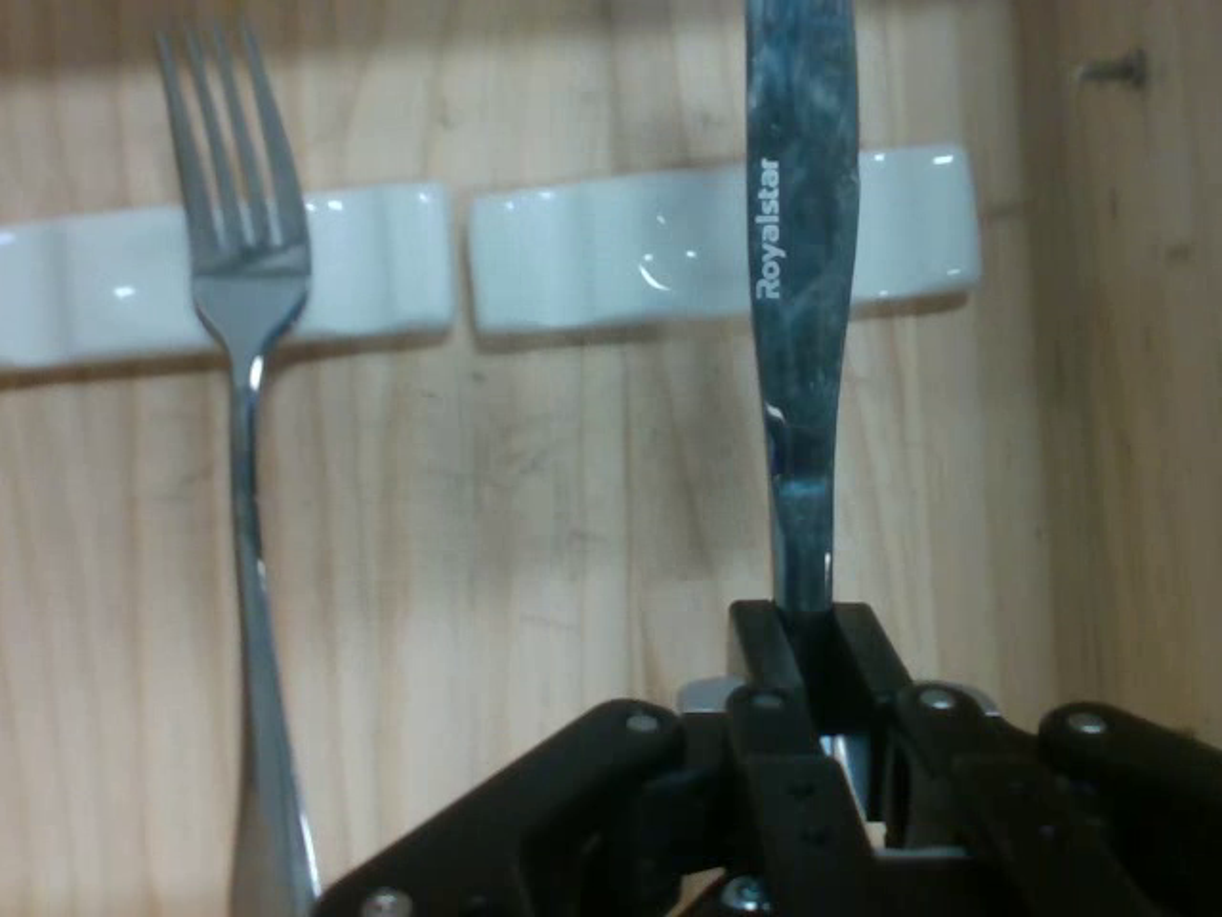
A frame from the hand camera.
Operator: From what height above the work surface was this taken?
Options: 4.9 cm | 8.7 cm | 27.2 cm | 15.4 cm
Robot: 27.2 cm
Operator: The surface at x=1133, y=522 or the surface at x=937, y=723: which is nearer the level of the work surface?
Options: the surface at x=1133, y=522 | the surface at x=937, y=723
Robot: the surface at x=1133, y=522
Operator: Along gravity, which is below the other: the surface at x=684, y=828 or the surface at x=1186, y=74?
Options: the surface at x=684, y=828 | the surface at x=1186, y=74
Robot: the surface at x=1186, y=74
